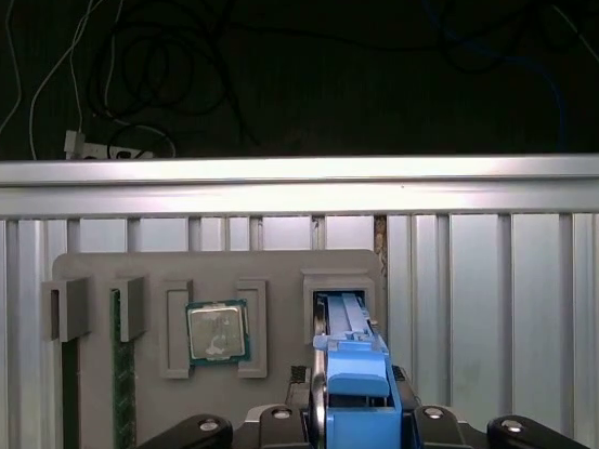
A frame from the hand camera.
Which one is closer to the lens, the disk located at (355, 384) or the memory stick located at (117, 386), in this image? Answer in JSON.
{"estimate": "disk"}
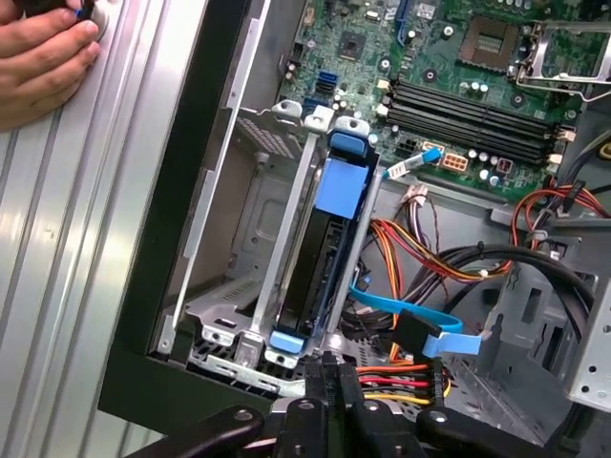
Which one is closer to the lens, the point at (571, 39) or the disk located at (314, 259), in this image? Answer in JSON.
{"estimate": "disk located at (314, 259)"}
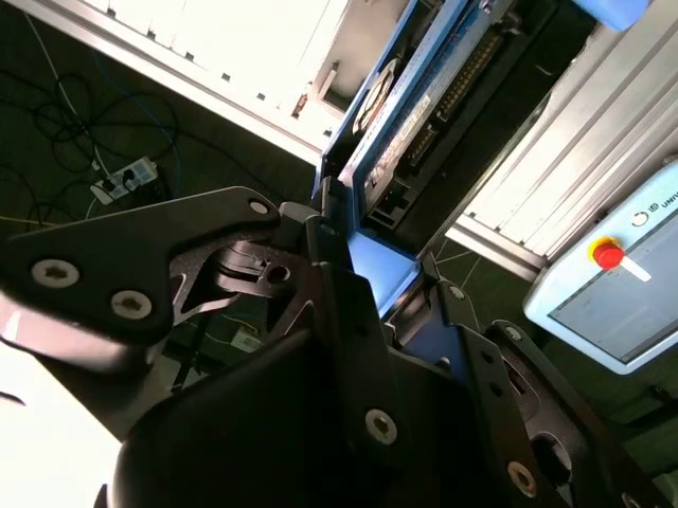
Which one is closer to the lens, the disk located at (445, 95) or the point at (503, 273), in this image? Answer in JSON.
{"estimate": "disk located at (445, 95)"}
